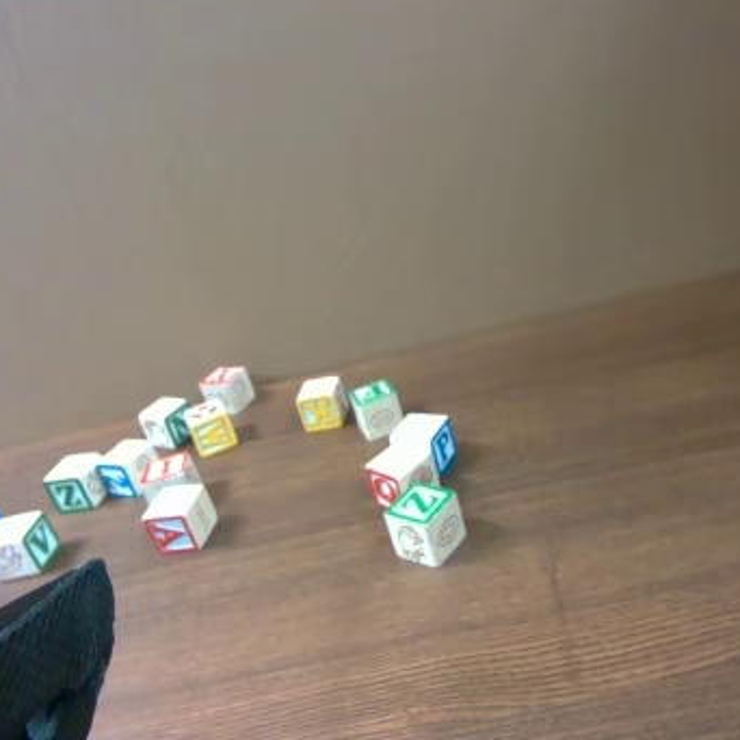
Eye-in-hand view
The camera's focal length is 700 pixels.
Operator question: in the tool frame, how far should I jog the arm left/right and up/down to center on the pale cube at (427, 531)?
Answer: Left by 14 millimetres, then down by 170 millimetres.
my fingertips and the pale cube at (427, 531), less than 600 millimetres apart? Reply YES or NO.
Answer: YES.
